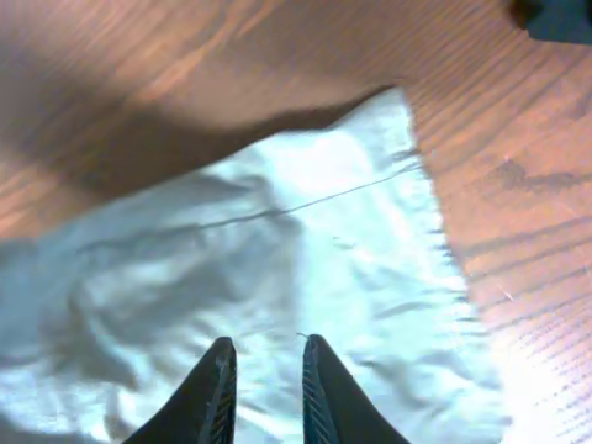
Input: I'm checking: the surface at <513, 380> further than 20 centimeters from the camera?
Output: yes
Input: what is distance of the surface at <142, 258> to the camera
(in centimeters)
Output: 32.9
Input: I need the actual distance from the surface at <61, 70> to the surface at <142, 258>, not the on-screen one. (in centimeters)
Output: 18.0
Input: Looking at this photo, is the surface at <396, 115> or the surface at <69, 17> farther from where the picture was taken?
Output: surface at <69, 17>
Input: Could you tell me how far apart the surface at <402, 119> and the surface at <69, 17> really are (centimeters)?
Output: 29.2
Input: So how far away from us is the surface at <402, 119> in this picture (centimeters)?
Output: 27.7
Input: The surface at <61, 70> or the surface at <470, 345>, farther from camera?
Output: surface at <61, 70>
